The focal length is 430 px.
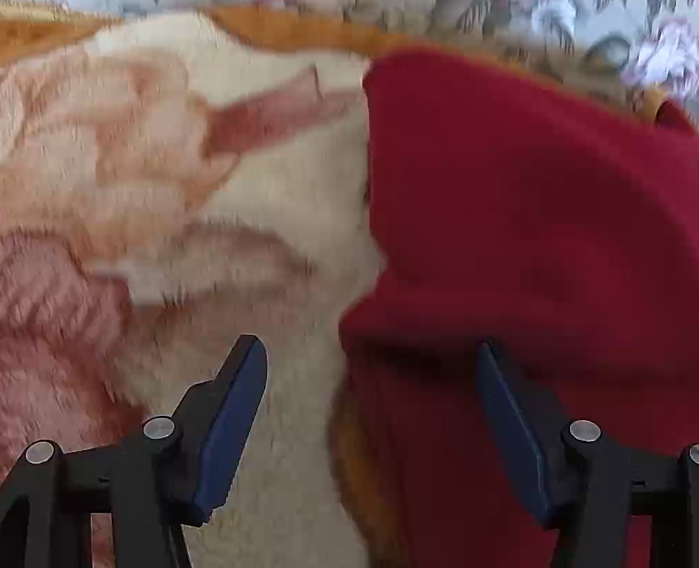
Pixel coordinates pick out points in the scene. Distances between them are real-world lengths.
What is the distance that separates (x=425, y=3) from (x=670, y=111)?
17.0 cm

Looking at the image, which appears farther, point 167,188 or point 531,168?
point 167,188

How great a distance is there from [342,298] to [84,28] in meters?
0.275

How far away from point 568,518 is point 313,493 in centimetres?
8.3

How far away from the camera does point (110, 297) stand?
138 millimetres

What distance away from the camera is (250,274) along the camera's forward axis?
15.2cm

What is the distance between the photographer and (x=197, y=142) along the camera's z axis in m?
0.177

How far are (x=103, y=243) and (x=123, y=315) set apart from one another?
32 mm

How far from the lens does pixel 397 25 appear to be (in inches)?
9.46

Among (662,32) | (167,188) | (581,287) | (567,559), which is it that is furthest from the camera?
(662,32)

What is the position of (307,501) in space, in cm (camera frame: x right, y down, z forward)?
(-1.3, 6.8, 12.2)

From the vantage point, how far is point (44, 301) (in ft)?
0.428

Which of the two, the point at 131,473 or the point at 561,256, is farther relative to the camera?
the point at 561,256

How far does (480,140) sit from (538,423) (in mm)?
99

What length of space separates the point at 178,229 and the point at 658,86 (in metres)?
0.335

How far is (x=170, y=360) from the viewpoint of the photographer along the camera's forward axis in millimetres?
134

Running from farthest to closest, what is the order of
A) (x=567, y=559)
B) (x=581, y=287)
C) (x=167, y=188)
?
1. (x=167, y=188)
2. (x=581, y=287)
3. (x=567, y=559)

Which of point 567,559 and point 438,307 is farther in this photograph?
point 438,307

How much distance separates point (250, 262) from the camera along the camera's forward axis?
0.507 ft

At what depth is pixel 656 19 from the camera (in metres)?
0.201

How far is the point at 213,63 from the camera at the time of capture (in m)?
0.204

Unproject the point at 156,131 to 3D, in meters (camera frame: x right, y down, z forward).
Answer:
(-0.091, -0.069, 0.177)

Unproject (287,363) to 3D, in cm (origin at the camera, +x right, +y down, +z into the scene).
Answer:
(-2.1, 2.7, 14.1)
